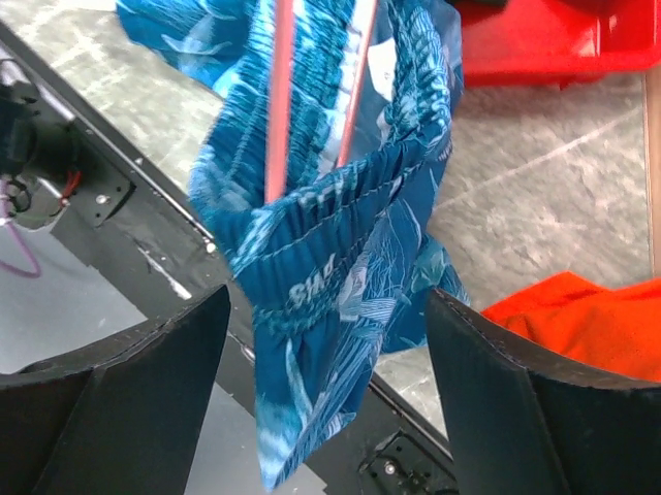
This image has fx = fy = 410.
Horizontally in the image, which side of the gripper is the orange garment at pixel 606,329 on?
right
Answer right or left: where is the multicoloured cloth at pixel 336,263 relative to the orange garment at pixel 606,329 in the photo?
left
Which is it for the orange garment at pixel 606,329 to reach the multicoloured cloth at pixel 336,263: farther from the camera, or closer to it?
closer
